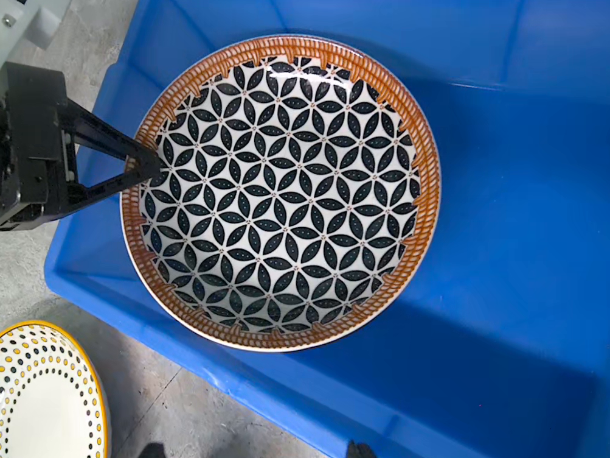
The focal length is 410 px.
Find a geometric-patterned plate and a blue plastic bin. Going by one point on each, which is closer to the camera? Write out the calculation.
Geometric-patterned plate: pixel (278, 230), depth: about 28.7 cm
Blue plastic bin: pixel (558, 380), depth: about 23.7 cm
Compare the depths: 23.7 < 28.7
Closer to the camera: blue plastic bin
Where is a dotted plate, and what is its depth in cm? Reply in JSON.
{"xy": [31, 438], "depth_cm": 40.6}
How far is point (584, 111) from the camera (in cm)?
25.5
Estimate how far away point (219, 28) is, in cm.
34.2
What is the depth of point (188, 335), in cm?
25.7
